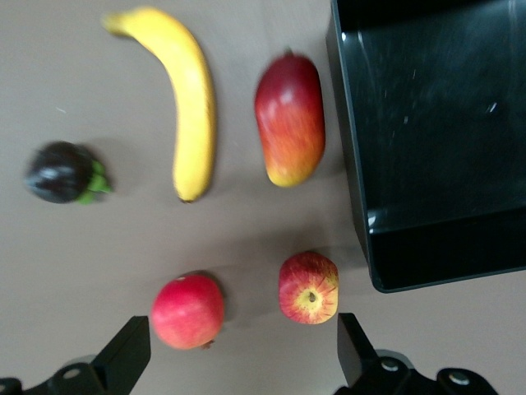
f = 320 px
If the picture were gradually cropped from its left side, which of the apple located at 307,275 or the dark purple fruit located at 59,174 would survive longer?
the apple
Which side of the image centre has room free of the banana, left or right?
right
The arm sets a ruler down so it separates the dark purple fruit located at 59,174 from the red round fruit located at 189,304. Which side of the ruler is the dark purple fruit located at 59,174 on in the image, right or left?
left
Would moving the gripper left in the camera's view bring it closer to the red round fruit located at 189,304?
yes
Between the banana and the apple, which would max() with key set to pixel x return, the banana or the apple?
the apple
